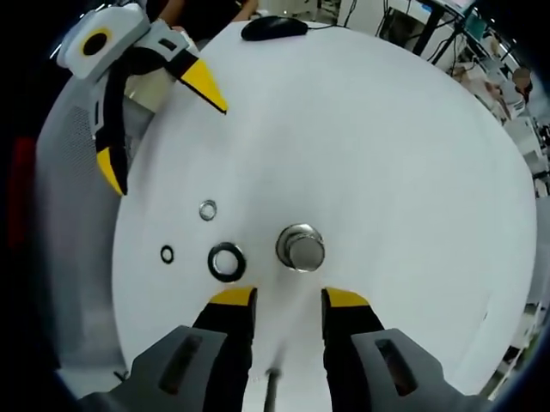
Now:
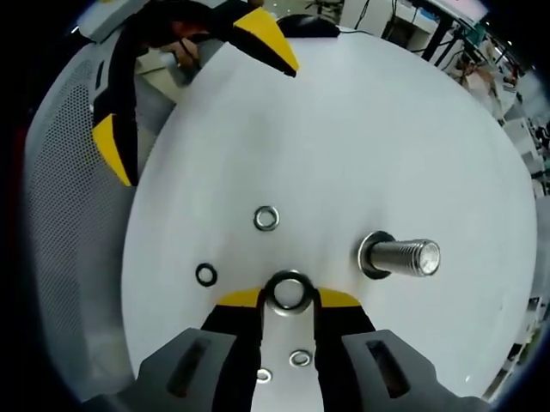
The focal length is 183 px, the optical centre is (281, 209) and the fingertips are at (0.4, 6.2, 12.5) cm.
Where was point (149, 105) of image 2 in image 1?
[135, 120]
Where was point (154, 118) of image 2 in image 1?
[138, 128]
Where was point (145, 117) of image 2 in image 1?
[131, 128]
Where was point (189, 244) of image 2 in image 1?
[161, 234]
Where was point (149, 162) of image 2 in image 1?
[133, 165]
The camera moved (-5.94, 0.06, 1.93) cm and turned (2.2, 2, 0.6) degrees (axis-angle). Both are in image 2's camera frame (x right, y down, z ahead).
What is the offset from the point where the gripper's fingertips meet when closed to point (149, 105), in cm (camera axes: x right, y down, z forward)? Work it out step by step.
Same point in image 1: (135, 120)
Lens distortion: too large to triangulate
Estimated depth ≈ 13.8 cm
Right of the camera ≈ -14.6 cm
Down from the camera ≈ -11.7 cm
Offset = (right, down, depth) - fingertips = (-14.6, -11.7, 13.8) - (0.4, 6.2, 12.5) = (-15.0, -17.9, 1.3) cm
If I closed now, would that point be between the fingertips? no
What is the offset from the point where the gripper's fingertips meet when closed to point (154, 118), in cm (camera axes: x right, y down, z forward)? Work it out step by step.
Same point in image 1: (138, 128)
Lens distortion: too large to triangulate
Estimated depth ≈ 15.0 cm
Right of the camera ≈ -14.4 cm
Down from the camera ≈ -10.3 cm
Offset = (right, down, depth) - fingertips = (-14.4, -10.3, 15.0) - (0.4, 6.2, 12.5) = (-14.8, -16.5, 2.5) cm
If I closed now, would that point be between the fingertips? no
